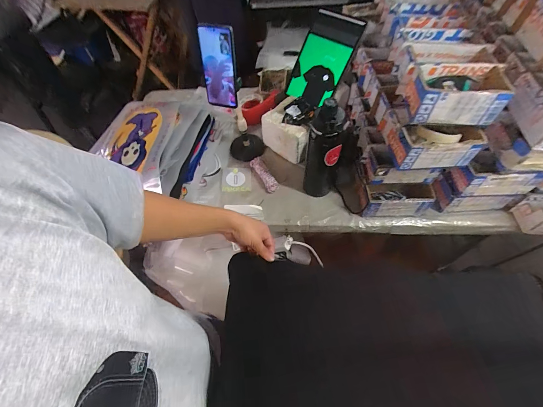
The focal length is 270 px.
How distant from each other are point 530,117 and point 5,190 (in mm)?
755

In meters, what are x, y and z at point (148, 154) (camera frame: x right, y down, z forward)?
(-0.329, -0.132, 0.730)

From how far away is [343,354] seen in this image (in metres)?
0.547

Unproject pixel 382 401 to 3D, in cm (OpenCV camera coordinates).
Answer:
(19.9, 35.6, 49.0)

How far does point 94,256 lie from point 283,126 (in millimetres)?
624

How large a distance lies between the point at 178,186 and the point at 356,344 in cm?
58.9

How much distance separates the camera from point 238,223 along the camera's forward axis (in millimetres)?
530

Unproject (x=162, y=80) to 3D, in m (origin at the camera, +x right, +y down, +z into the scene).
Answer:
(-0.938, -1.062, 2.353)

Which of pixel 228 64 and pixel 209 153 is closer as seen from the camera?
pixel 228 64

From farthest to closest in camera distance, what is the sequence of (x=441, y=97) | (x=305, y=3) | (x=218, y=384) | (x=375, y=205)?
1. (x=305, y=3)
2. (x=375, y=205)
3. (x=218, y=384)
4. (x=441, y=97)

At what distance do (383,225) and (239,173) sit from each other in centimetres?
43.6

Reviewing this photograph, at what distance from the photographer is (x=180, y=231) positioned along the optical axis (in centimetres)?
48.7

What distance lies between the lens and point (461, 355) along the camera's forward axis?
48.6 cm

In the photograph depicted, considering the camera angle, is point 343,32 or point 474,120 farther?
point 343,32

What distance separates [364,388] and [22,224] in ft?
1.892

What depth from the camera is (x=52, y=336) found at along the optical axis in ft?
0.593

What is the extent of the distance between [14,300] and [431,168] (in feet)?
2.229

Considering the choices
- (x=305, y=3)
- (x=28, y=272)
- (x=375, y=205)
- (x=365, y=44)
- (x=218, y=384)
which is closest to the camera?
(x=28, y=272)

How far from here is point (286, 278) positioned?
23.23 inches

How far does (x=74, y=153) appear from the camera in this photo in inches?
12.14

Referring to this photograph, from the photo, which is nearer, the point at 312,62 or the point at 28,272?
the point at 28,272

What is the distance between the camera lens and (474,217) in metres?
0.713

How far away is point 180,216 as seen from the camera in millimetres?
477
